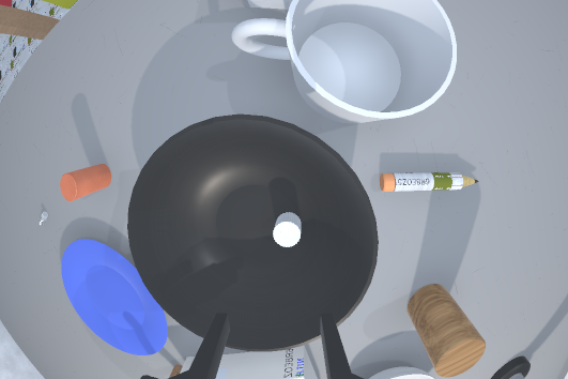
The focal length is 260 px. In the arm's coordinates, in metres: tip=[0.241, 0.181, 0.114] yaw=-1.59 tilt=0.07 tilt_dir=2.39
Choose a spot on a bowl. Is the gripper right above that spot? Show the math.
Bowl: at (228, 226)
Where the gripper would land: (286, 244)
Gap right in the image ≈ -0.052 m
Gap up in the image ≈ 0.006 m
Image right, in the arm's axes = (cos(yaw), sin(yaw)) = (cos(-1.59), sin(-1.59)) = (-0.019, -1.000)
Image up, in the arm's axes = (-sin(yaw), cos(yaw)) = (1.000, -0.019)
Move = gap right × image right + gap up × image up = -0.052 × (-0.019, -1.000) + 0.006 × (1.000, -0.019) = (0.007, 0.052) m
Target = tip + move = (0.241, 0.181) + (0.007, 0.052) = (0.248, 0.233) m
Length of the move = √(0.007² + 0.052²) = 0.052 m
Lined up (within 0.02 m)? 0.052 ≥ 0.02, so no
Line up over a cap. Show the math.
Cap: at (287, 229)
Where the gripper would land: (286, 244)
Gap right in the image ≈ 0.002 m
Gap up in the image ≈ 0.013 m
Image right, in the arm's axes = (cos(yaw), sin(yaw)) = (cos(-1.59), sin(-1.59)) = (-0.019, -1.000)
Image up, in the arm's axes = (-sin(yaw), cos(yaw)) = (1.000, -0.019)
Move = gap right × image right + gap up × image up = 0.002 × (-0.019, -1.000) + 0.013 × (1.000, -0.019) = (0.013, -0.002) m
Target = tip + move = (0.241, 0.181) + (0.013, -0.002) = (0.254, 0.179) m
Length of the move = √(0.013² + (-0.002)²) = 0.013 m
Lined up before the move (within 0.02 m)? 0.013 < 0.02, so yes
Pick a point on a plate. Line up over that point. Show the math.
Plate: at (112, 298)
Where the gripper would land: (286, 244)
Gap right in the image ≈ -0.222 m
Gap up in the image ≈ -0.089 m
Image right, in the arm's axes = (cos(yaw), sin(yaw)) = (cos(-1.59), sin(-1.59)) = (-0.019, -1.000)
Image up, in the arm's axes = (-sin(yaw), cos(yaw)) = (1.000, -0.019)
Move = gap right × image right + gap up × image up = -0.222 × (-0.019, -1.000) + (-0.089) × (1.000, -0.019) = (-0.085, 0.224) m
Target = tip + move = (0.241, 0.181) + (-0.085, 0.224) = (0.156, 0.405) m
Length of the move = √((-0.085)² + 0.224²) = 0.240 m
Lined up before the move (within 0.02 m)? 0.240 ≥ 0.02, so no
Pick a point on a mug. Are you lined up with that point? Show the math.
Mug: at (362, 44)
Where the gripper would land: (286, 244)
Gap right in the image ≈ 0.059 m
Gap up in the image ≈ 0.160 m
Image right, in the arm's axes = (cos(yaw), sin(yaw)) = (cos(-1.59), sin(-1.59)) = (-0.019, -1.000)
Image up, in the arm's axes = (-sin(yaw), cos(yaw)) = (1.000, -0.019)
Move = gap right × image right + gap up × image up = 0.059 × (-0.019, -1.000) + 0.160 × (1.000, -0.019) = (0.159, -0.062) m
Target = tip + move = (0.241, 0.181) + (0.159, -0.062) = (0.400, 0.119) m
Length of the move = √(0.159² + (-0.062)²) = 0.171 m
Lined up (within 0.02 m)? 0.171 ≥ 0.02, so no
